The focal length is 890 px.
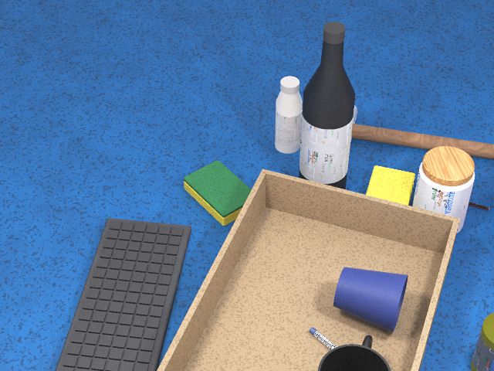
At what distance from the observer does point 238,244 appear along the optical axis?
1.294 m

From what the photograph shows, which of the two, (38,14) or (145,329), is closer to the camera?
(145,329)

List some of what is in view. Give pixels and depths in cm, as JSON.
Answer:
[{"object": "cup", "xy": [371, 295], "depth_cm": 118.4}, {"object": "mug", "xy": [354, 358], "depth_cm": 113.3}]

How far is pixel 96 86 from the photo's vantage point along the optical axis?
5.312 ft

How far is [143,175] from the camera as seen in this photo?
1453 mm

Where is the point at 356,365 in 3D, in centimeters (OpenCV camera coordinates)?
(14.1, 22.9, 114.2)

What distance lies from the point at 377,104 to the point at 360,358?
584 millimetres

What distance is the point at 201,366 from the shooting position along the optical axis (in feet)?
3.884

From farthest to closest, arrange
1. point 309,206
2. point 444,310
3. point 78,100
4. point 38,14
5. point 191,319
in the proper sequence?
point 38,14
point 78,100
point 309,206
point 444,310
point 191,319

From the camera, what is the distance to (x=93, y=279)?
1.273 m

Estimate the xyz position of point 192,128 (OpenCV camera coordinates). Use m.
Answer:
(-0.094, -0.097, 1.536)

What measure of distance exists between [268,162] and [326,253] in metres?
0.217

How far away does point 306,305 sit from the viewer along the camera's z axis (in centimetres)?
125.7

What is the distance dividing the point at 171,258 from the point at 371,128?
16.68 inches

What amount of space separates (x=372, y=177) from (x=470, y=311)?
0.861 feet

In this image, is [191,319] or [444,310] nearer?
[191,319]

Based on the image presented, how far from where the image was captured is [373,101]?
62.51 inches

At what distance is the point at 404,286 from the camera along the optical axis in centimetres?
123.7
